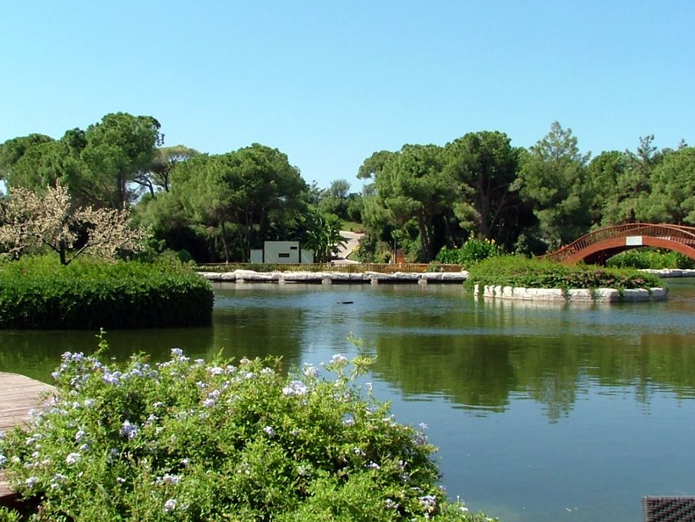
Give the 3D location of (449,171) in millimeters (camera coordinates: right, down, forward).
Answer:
(5707, -5025, 46437)

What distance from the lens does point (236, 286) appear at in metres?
37.2

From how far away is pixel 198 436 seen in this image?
4.73 m

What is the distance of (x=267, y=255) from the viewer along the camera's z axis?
47314 millimetres

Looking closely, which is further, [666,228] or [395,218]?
[395,218]

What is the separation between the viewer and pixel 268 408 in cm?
506

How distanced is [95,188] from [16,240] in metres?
22.6

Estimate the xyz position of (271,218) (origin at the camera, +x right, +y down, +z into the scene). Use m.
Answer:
(-4.51, -2.52, 49.17)

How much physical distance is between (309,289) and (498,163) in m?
18.0

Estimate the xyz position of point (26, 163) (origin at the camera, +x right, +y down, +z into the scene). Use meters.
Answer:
(-18.12, -5.49, 46.24)

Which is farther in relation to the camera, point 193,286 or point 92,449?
point 193,286

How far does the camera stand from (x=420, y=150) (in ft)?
158

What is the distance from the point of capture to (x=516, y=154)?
4839cm

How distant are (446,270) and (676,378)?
29.8 metres

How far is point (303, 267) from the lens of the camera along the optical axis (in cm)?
4243

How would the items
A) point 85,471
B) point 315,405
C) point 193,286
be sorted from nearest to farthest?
point 85,471 < point 315,405 < point 193,286

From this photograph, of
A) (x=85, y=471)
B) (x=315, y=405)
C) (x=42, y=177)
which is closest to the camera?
(x=85, y=471)

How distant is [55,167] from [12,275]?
28.2 m

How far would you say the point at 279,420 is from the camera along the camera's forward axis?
4.94 metres

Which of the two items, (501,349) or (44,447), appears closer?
(44,447)

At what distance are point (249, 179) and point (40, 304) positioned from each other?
29795 mm

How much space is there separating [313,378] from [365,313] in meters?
16.1

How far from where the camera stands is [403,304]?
24808 millimetres
